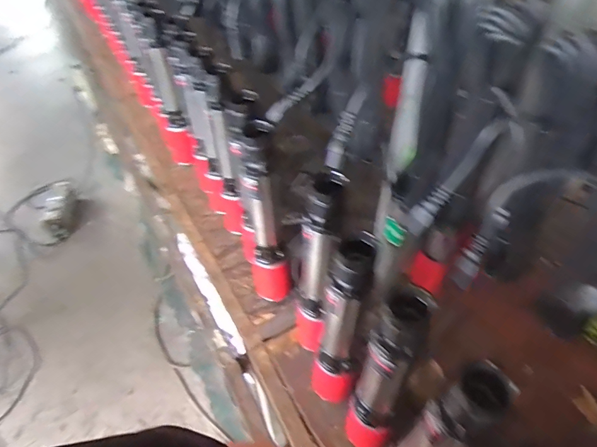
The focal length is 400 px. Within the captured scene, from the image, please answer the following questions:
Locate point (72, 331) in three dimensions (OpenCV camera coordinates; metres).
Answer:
(-0.974, 0.467, 1.761)

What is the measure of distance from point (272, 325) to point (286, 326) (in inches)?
1.26

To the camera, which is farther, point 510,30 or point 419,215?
point 419,215

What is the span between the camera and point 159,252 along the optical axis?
1909 millimetres

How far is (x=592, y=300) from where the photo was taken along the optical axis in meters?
0.37

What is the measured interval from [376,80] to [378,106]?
0.155ft

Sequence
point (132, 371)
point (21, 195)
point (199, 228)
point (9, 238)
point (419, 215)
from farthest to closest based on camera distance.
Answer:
point (21, 195) → point (9, 238) → point (132, 371) → point (199, 228) → point (419, 215)

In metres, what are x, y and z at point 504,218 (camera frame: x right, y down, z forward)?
(0.229, -0.006, 0.445)

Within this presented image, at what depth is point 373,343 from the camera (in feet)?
1.61

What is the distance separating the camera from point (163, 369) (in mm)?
1697

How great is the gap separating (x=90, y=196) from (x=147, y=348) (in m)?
0.91

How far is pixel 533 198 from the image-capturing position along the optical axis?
513 millimetres

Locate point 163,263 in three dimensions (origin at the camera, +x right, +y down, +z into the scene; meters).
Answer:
(-0.622, 0.185, 1.875)

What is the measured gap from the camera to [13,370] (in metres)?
1.67

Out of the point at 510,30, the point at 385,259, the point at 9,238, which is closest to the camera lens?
the point at 510,30

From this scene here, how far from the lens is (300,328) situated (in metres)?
0.88

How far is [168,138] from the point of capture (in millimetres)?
1228

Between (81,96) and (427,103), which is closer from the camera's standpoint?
(427,103)

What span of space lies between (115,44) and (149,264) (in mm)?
950

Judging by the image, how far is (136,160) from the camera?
208.8cm

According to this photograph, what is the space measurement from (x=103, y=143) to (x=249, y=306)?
1.95 meters

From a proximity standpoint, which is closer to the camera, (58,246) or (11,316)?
(11,316)

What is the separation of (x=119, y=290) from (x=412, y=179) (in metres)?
1.63
